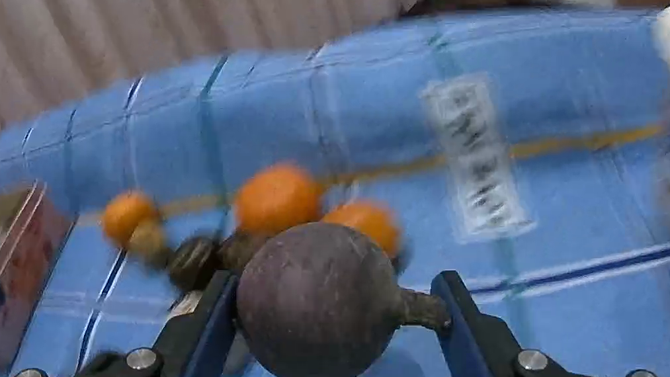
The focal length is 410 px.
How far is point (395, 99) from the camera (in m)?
0.224
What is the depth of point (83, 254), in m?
0.258
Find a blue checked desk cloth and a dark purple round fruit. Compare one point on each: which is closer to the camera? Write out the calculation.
Blue checked desk cloth: pixel (594, 346), depth ~ 13.2 cm
Dark purple round fruit: pixel (319, 303), depth ~ 9.3 cm
Compare the depths: 9.3 < 13.2
Closer to the camera: dark purple round fruit
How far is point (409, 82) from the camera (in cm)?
22.5
